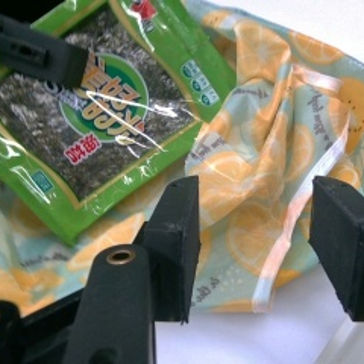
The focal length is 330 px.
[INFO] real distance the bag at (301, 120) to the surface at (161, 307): 5.5 inches
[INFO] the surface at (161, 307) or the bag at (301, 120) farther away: the bag at (301, 120)
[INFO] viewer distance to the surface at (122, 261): 2.7 inches
